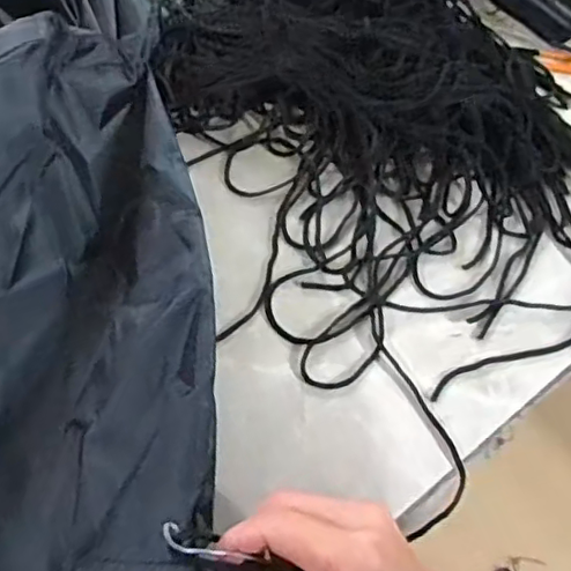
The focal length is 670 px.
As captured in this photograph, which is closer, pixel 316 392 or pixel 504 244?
pixel 316 392

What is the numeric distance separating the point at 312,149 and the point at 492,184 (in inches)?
5.70

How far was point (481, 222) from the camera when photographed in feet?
1.73

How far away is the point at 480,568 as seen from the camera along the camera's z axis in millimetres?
1086

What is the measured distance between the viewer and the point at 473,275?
0.51 m

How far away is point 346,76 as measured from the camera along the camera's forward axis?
54.7cm

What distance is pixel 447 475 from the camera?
17.37 inches

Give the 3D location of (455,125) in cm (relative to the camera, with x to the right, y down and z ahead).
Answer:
(13.6, -12.9, 54.0)

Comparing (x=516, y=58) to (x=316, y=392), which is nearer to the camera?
(x=316, y=392)

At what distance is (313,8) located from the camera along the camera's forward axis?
1.839 feet

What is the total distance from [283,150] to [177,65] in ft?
0.41

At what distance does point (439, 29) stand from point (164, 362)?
368 mm

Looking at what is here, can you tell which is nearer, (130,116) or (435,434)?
(435,434)

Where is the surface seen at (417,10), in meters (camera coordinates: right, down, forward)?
(0.113, -0.236, 0.570)

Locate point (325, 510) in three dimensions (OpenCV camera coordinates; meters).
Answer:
(0.018, 0.103, 0.321)

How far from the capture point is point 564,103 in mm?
571

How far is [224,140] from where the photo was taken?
0.56m

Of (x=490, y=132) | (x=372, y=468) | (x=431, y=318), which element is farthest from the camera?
(x=490, y=132)

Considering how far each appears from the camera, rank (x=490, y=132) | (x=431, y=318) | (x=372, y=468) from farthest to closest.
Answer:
(x=490, y=132)
(x=431, y=318)
(x=372, y=468)

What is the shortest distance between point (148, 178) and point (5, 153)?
3.92 inches

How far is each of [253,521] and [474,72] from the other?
408mm

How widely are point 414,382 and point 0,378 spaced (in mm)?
271

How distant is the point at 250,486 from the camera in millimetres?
422
